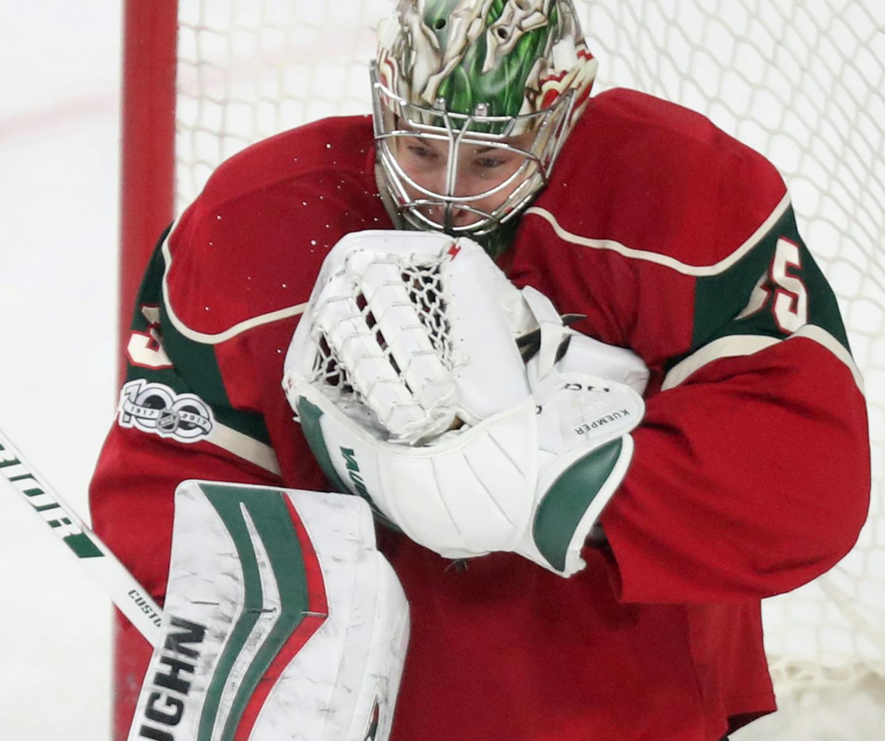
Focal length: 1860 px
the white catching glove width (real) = 0.26 m
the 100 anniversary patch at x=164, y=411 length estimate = 0.10 m
